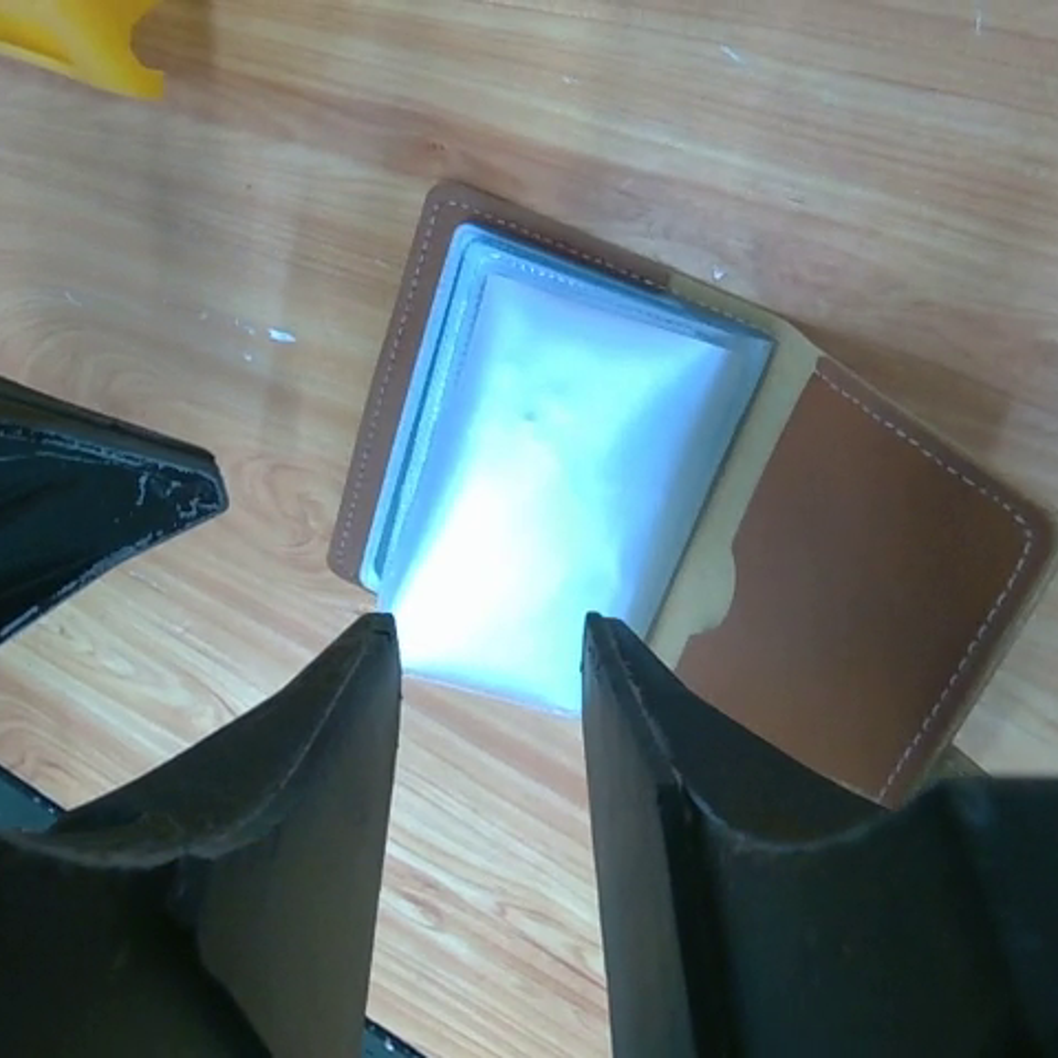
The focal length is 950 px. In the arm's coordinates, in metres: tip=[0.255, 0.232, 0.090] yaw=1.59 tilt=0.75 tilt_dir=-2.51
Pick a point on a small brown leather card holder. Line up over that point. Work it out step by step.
Small brown leather card holder: at (871, 556)
Spot straight below the gripper: (597, 536)
Error right in the image ≈ 0.052 m
Error up in the image ≈ -0.001 m
Image right, in the arm's axes = (cos(yaw), sin(yaw)) = (cos(1.59), sin(1.59)) = (-0.019, 1.000)
Image up, in the arm's axes = (-sin(yaw), cos(yaw)) = (-1.000, -0.019)
Move = error right × image right + error up × image up = 0.052 × (-0.019, 1.000) + (-0.001) × (-1.000, -0.019) = (0.000, 0.052) m
New position = tip + move = (0.255, 0.232) + (0.000, 0.052) = (0.255, 0.284) m
Distance to move = √(0.000² + 0.052²) = 0.052 m
Lined up to begin with (within 0.02 m)? 0.052 ≥ 0.02, so no
